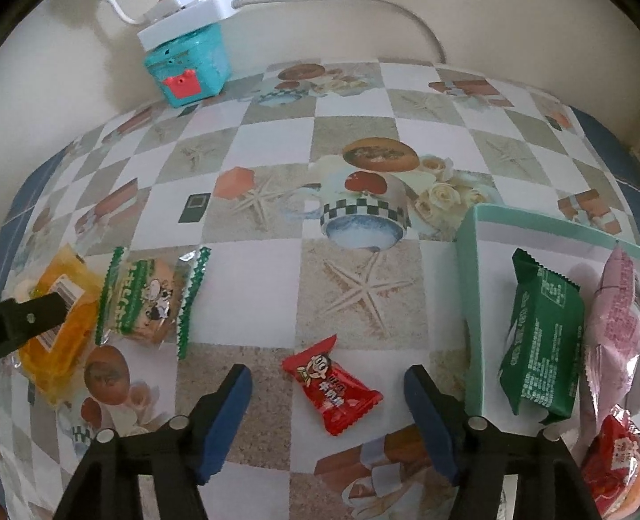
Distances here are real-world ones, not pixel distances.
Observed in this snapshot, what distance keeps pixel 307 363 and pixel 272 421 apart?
35 millimetres

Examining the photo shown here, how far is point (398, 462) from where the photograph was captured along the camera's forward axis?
0.097 meters

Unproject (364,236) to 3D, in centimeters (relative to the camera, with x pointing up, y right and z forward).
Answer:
(1.3, 2.5, 15.2)

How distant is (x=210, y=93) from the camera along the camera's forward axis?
10.22 inches

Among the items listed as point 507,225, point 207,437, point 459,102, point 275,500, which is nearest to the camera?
point 207,437

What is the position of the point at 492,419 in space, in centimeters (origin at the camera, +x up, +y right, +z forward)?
(-7.5, 8.5, 9.7)

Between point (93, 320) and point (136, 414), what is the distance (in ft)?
0.248

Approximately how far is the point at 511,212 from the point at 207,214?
0.185 meters

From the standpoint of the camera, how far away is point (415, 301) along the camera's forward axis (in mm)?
133

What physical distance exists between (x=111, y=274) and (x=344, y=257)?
148 millimetres

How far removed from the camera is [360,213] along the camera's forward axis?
16.0 centimetres

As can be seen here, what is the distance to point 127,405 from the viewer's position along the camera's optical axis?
11.8 centimetres

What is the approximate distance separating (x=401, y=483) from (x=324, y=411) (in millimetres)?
55

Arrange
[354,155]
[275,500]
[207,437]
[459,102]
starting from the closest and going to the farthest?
[207,437] < [275,500] < [354,155] < [459,102]

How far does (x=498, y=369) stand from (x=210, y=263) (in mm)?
171

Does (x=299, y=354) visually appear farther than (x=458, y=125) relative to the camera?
No

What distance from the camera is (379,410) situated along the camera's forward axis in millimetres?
110

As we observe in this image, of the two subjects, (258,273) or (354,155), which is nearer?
(258,273)

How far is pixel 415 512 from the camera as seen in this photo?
82 mm

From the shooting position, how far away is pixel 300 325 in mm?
133

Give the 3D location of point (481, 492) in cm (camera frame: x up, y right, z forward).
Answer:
(-4.9, 3.6, 3.5)

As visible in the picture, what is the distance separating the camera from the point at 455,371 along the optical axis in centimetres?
11.4
